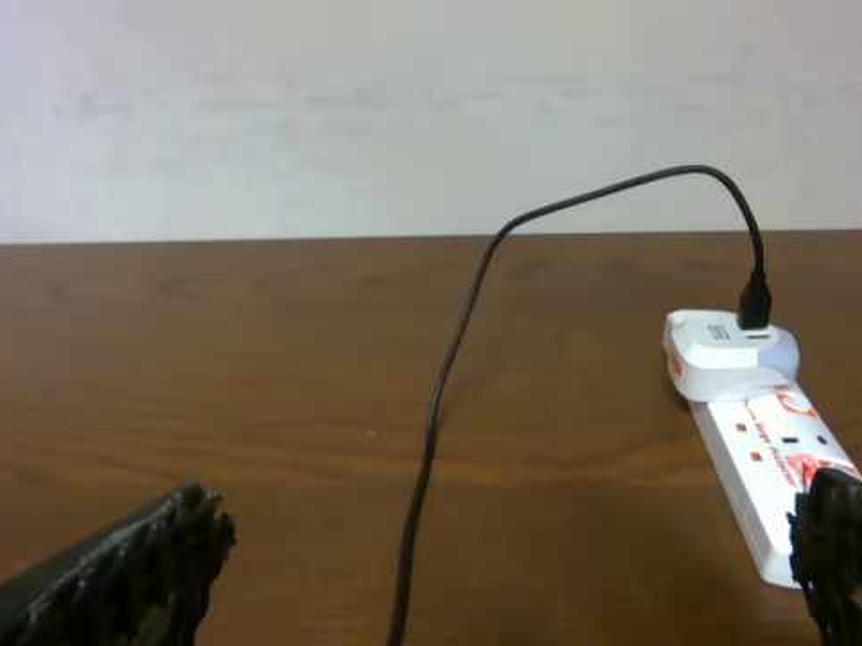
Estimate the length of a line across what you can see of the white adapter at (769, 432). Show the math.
Actual size ≈ 6.7 cm
Endpoints: (712, 459), (816, 411)
Apparent size = √((816 − 712)² + (459 − 411)²) = 115 px
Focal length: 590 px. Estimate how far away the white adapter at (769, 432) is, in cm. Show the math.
Distance = focal length × actual size ÷ apparent size = 590 × 6.7 ÷ 115 = 34.4 cm
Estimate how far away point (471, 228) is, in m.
0.62
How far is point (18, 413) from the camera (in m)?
0.39
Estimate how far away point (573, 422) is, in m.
0.36
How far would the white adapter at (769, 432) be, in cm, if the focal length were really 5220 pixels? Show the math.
Distance = focal length × actual size ÷ apparent size = 5220 × 6.7 ÷ 115 = 304.1 cm
